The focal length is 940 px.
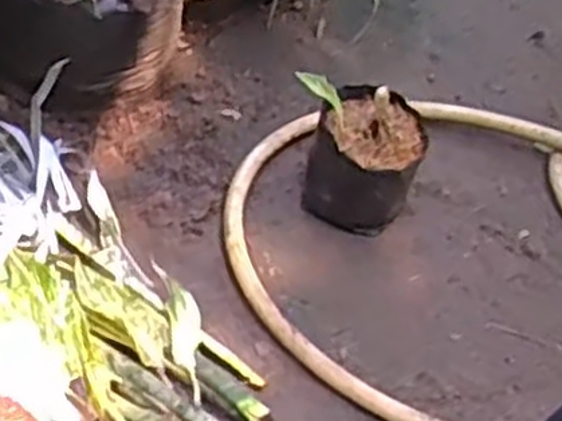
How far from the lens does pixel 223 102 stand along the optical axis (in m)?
1.117

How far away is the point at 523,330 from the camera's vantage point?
992 millimetres

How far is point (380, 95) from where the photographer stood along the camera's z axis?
951 mm

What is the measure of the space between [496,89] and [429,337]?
0.384m

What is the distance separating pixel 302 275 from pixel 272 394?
14.9 centimetres

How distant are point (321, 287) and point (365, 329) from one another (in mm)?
62

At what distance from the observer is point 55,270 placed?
88.1 cm

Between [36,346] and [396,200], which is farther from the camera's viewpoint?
[396,200]

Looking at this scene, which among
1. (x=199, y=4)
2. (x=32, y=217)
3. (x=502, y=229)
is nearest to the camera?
(x=32, y=217)

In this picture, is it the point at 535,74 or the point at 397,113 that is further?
the point at 535,74

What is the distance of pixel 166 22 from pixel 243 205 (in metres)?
0.217

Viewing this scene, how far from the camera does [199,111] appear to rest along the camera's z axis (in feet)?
3.613

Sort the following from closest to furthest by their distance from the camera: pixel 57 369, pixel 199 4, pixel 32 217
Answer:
1. pixel 57 369
2. pixel 32 217
3. pixel 199 4

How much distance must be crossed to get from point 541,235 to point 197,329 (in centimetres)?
41.4

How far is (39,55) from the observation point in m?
1.045

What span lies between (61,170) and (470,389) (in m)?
0.462

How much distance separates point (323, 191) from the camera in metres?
1.010

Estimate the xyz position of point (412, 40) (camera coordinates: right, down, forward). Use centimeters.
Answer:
(17.0, -22.1, 124.2)

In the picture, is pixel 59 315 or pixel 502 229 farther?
pixel 502 229

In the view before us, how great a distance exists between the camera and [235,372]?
878 mm

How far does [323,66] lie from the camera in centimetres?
119.1

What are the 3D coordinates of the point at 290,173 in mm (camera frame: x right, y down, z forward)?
(10, -41, 1044)

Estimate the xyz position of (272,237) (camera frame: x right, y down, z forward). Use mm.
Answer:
(-9, 29, 999)
